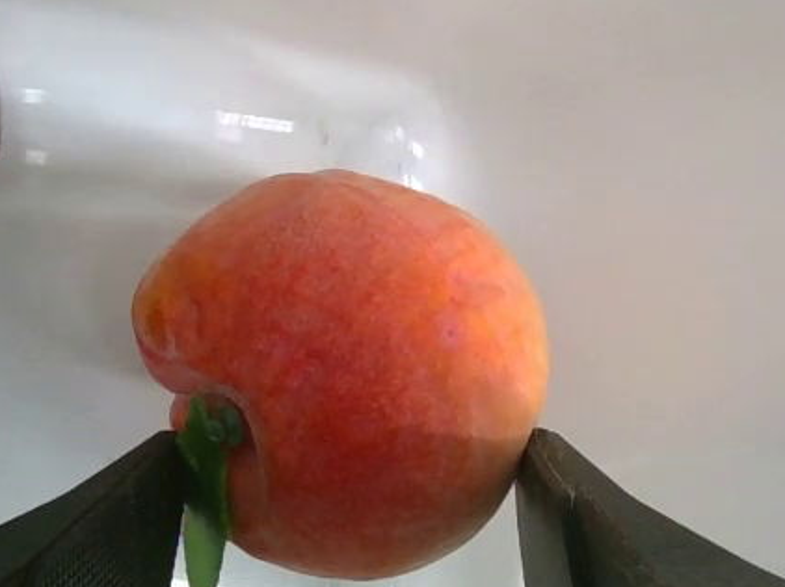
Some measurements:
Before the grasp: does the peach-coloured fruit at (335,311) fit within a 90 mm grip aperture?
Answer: yes
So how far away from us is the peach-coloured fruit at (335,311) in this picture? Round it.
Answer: 12 cm
